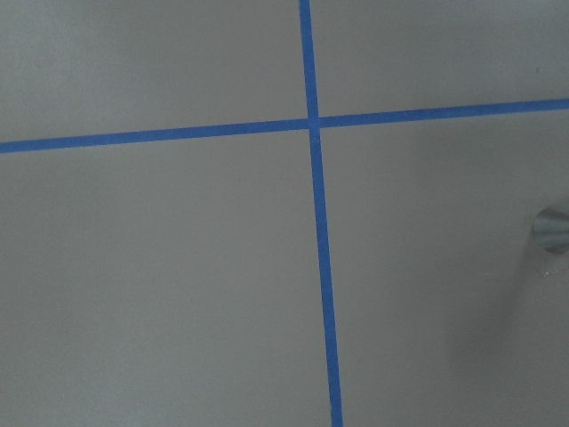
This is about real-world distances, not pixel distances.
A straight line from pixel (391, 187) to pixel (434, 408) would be 7.9 in long.
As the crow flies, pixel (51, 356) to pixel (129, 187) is 6.7 in.
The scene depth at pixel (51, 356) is 14.8 in.
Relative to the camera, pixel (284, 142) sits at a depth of 14.8 in.
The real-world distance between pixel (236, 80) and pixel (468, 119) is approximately 8.4 in.
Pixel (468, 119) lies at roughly 14.7 in from the camera.
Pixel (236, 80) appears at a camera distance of 14.9 in.
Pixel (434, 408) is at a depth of 14.4 in.
